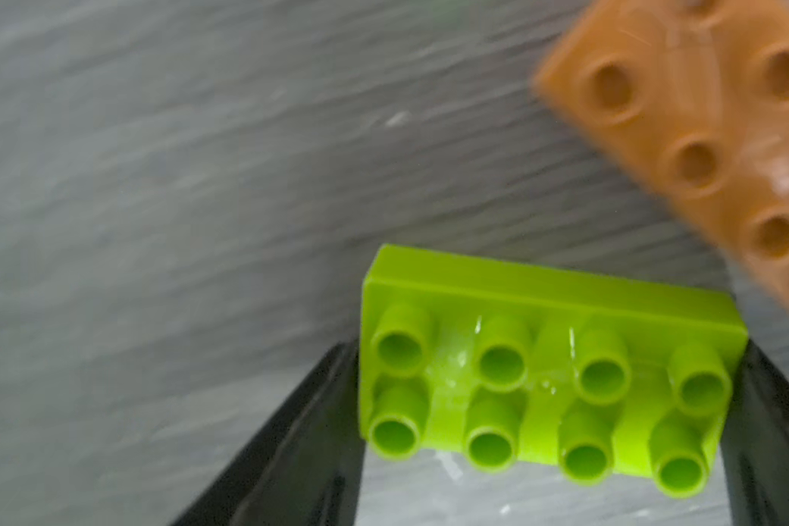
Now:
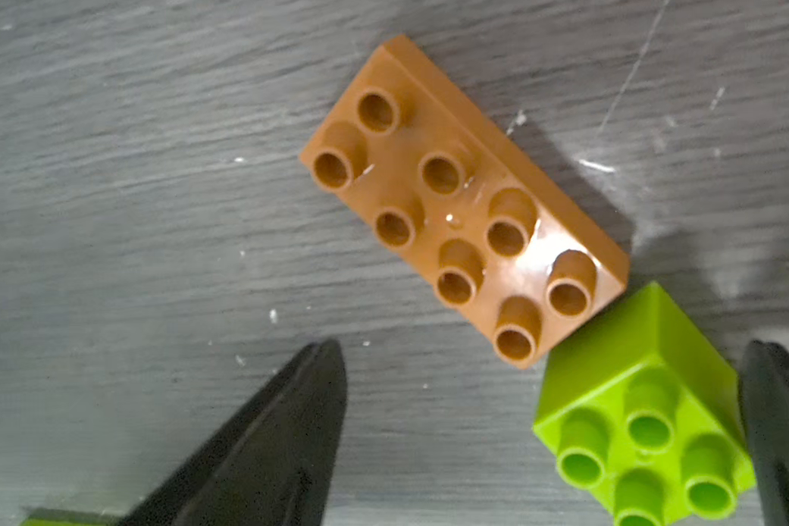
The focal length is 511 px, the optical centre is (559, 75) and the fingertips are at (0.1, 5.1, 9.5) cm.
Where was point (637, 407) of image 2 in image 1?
out of view
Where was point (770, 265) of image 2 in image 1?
out of view
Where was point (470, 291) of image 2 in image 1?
out of view
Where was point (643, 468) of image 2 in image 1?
out of view
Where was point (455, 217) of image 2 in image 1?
[783, 136]
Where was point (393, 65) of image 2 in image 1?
out of view
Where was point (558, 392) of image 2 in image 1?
out of view
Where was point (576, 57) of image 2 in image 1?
out of view
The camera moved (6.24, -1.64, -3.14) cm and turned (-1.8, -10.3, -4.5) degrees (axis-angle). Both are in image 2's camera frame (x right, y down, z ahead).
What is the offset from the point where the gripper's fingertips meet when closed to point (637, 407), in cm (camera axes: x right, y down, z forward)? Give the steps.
Match in image 1: out of view, so can't triangulate
Estimated depth ≈ 8.9 cm
Right of the camera ≈ 1.4 cm
Down from the camera ≈ 5.4 cm
From the fingertips = (right, down, depth) - fingertips = (1.4, 5.4, 8.9) - (0.1, 5.1, 9.5) = (1.3, 0.3, -0.6) cm
If I closed now, would that point be between the fingertips? yes
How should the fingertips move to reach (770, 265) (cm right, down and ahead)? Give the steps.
Match in image 1: out of view, so can't triangulate
Estimated depth ≈ 9.8 cm
Right of the camera ≈ 4.1 cm
Down from the camera ≈ 3.4 cm
From the fingertips = (right, down, depth) - fingertips = (4.1, 3.4, 9.8) - (0.1, 5.1, 9.5) = (4.0, -1.7, 0.3) cm
If I closed now, would that point be between the fingertips? maybe
